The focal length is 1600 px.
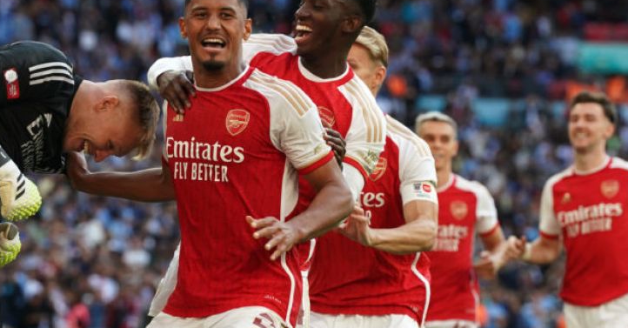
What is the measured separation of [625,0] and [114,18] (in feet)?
55.5

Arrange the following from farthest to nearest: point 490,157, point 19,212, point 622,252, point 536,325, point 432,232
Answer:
point 490,157
point 536,325
point 622,252
point 432,232
point 19,212

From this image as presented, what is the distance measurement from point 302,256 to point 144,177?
89cm

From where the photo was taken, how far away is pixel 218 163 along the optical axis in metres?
7.14

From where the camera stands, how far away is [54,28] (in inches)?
1348

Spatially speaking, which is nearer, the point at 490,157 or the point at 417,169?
the point at 417,169

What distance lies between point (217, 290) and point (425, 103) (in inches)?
1230

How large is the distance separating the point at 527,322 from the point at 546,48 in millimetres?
15041

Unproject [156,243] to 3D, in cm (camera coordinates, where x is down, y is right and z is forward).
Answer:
(143, -285, 2868)

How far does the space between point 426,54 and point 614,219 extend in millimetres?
28152

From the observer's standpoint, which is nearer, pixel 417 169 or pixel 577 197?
pixel 417 169

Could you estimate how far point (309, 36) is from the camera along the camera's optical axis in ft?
25.9

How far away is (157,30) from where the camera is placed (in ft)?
118

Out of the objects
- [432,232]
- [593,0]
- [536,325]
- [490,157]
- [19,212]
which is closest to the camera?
[19,212]

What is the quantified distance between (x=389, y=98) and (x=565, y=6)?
10417 mm

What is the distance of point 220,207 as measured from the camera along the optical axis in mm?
7154

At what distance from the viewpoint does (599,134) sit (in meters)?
12.4

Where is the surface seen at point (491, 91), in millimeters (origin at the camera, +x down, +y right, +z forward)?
(-1797, 4409, 40046)

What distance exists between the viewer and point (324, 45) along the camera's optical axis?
7932mm

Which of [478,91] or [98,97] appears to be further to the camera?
[478,91]

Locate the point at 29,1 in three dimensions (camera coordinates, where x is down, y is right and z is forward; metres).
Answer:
(-3.58, -6.26, 34.94)

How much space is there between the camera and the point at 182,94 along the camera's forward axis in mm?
7238

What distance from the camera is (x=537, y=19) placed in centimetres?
4379
